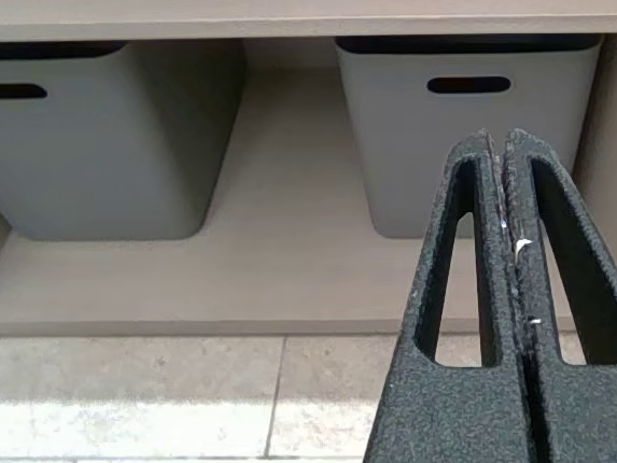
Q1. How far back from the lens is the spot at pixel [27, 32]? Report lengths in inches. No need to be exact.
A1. ~22 in.

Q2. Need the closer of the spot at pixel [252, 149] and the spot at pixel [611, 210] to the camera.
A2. The spot at pixel [611, 210].

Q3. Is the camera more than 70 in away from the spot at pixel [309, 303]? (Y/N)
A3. N.

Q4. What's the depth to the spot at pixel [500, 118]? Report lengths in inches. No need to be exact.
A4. ~26 in.

